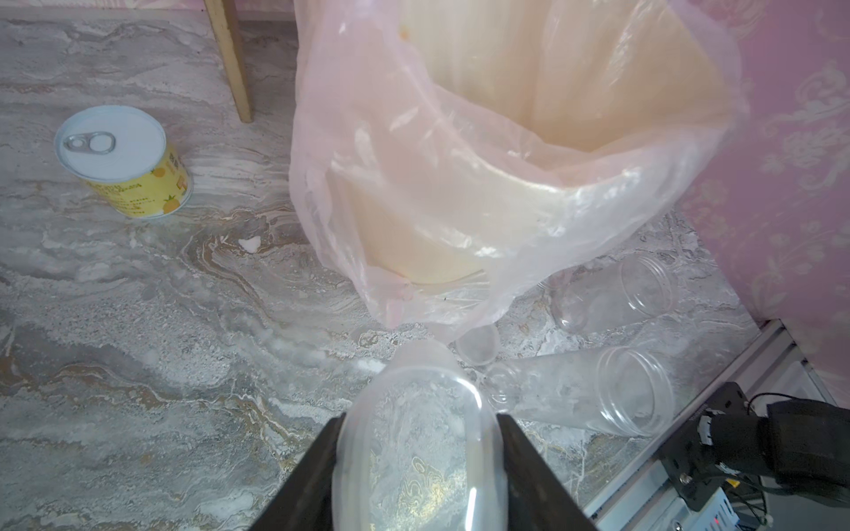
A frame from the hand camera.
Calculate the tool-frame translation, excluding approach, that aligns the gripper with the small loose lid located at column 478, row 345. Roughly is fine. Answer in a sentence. Move 7 centimeters to the right and 16 centimeters down.
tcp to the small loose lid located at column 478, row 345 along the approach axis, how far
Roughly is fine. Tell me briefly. Roughly 22 centimeters.
